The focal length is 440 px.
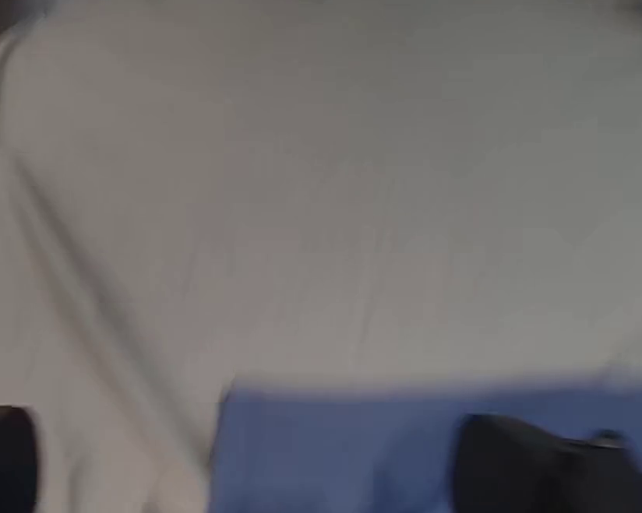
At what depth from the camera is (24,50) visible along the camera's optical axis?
0.77 metres

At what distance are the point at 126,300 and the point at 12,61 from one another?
788mm

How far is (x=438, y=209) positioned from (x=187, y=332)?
245 mm

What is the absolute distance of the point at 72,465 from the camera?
0.744ft

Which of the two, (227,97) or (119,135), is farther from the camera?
(227,97)

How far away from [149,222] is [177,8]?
772 mm

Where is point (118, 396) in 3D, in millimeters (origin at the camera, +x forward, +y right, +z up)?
(265, -130, -96)

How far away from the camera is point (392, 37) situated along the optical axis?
71.1cm

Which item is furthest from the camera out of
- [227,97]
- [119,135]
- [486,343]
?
[227,97]

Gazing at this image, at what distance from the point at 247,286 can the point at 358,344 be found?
96 millimetres

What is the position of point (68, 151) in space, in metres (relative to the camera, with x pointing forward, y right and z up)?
(0.464, -0.303, 0.124)

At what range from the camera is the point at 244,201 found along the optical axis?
0.40m

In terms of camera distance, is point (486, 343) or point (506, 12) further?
point (506, 12)

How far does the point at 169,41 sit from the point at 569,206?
70.6cm

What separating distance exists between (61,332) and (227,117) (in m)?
0.33

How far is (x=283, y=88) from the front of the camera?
1.854ft

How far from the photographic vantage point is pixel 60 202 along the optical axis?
1.310ft

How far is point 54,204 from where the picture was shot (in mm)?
395

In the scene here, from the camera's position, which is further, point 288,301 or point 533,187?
point 533,187

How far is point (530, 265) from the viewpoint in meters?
0.36

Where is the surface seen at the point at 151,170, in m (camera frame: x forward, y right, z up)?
(0.437, -0.178, 0.090)

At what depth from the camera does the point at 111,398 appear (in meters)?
0.26

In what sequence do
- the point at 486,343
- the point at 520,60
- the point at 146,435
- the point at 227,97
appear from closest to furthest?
the point at 146,435 < the point at 486,343 < the point at 227,97 < the point at 520,60
